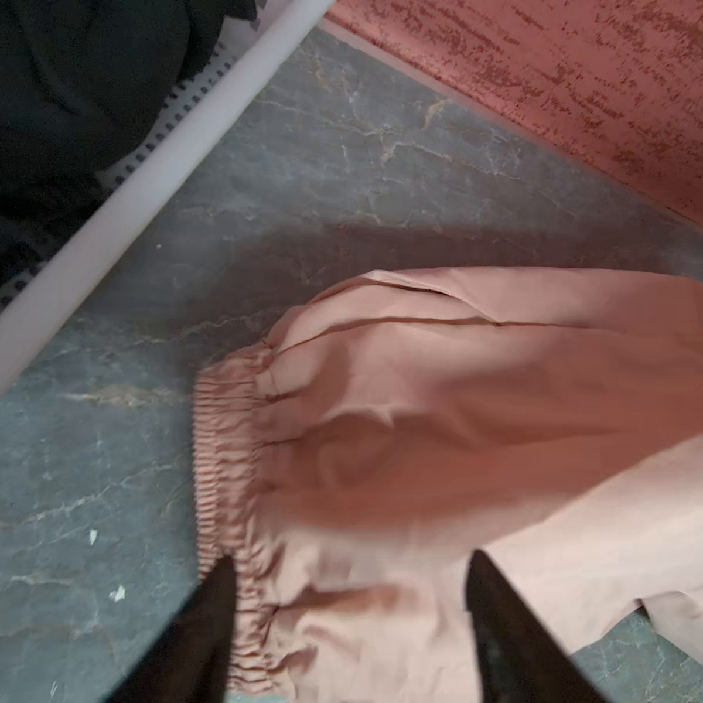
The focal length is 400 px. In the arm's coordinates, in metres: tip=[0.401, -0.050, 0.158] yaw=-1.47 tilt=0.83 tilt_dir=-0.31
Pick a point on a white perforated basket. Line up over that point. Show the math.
White perforated basket: pixel (98, 243)
Spot straight below the gripper: (260, 526)
Offset right in the picture ~ -0.068 m
Offset up in the picture ~ 0.088 m
Picture right, in the arm's axes = (cos(yaw), sin(yaw)) = (cos(-1.47), sin(-1.47)) = (0.101, -0.995)
Picture up, in the arm's axes = (-sin(yaw), cos(yaw)) = (0.995, 0.101)
Move = offset right * picture right + offset up * picture up = -0.068 * (0.101, -0.995) + 0.088 * (0.995, 0.101) = (0.081, 0.077) m
Target = tip + move = (0.401, -0.050) + (0.081, 0.077) = (0.482, 0.027) m
Distance to move = sqrt(0.081**2 + 0.077**2) = 0.112 m
Already lined up (within 0.02 m)? 0.112 >= 0.02, so no
